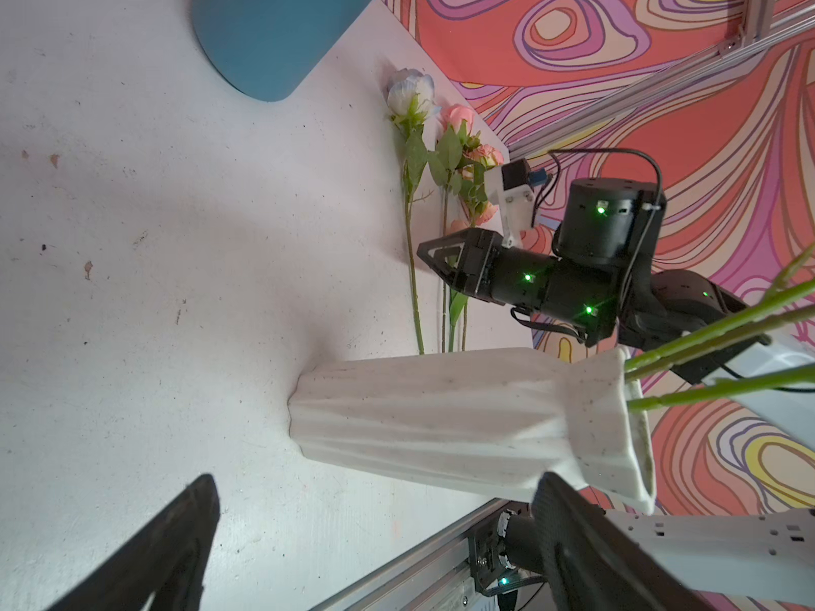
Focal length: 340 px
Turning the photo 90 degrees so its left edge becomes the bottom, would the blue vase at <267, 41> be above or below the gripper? below
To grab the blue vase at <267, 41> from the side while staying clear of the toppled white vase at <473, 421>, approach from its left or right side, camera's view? left
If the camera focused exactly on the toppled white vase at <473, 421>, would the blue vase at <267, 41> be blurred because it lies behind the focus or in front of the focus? behind the focus
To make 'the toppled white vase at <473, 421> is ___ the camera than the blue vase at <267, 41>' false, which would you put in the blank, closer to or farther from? farther from
